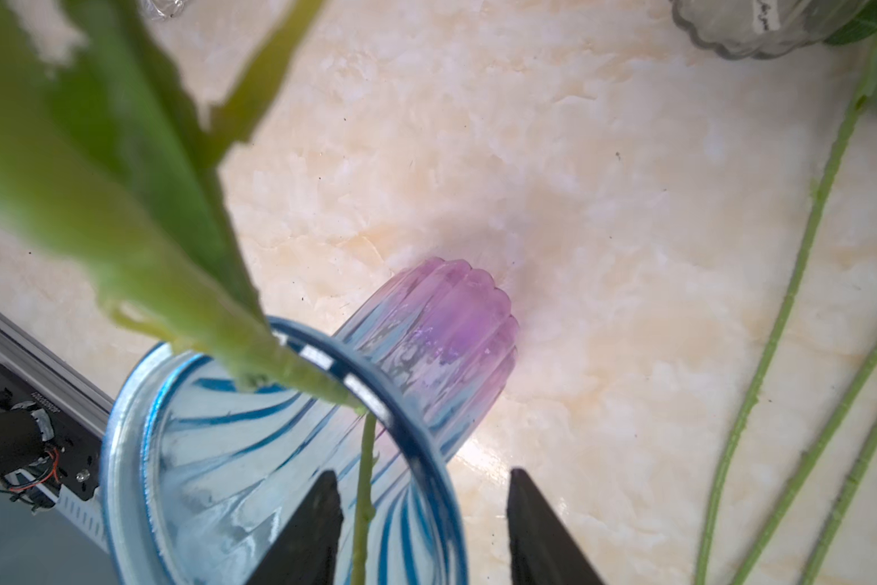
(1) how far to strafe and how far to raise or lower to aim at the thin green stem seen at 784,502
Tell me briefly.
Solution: Just 23 centimeters to the right and 14 centimeters down.
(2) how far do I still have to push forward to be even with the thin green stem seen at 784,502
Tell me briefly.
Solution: 10 centimeters more.
